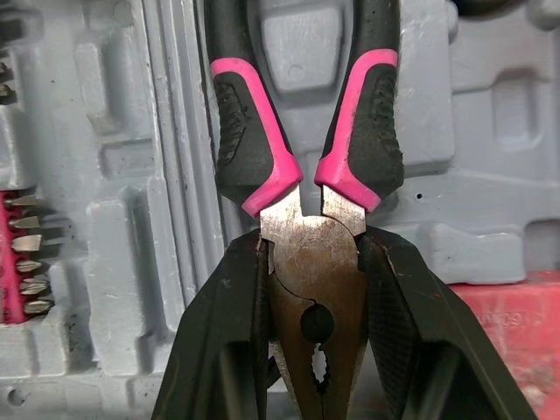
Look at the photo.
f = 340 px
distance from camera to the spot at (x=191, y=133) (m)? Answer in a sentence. The estimated depth of the spot at (x=191, y=133) from the camera is 0.111 metres.
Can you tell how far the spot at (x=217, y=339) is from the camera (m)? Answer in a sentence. The camera sees the spot at (x=217, y=339) at a depth of 0.059 metres.
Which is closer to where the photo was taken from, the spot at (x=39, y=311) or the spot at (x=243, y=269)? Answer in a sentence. Of the spot at (x=39, y=311) and the spot at (x=243, y=269), the lower depth value goes to the spot at (x=243, y=269).
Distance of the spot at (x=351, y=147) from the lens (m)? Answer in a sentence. Relative to the camera, the spot at (x=351, y=147) sits at a depth of 0.086 metres.
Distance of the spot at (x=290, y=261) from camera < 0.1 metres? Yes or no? yes
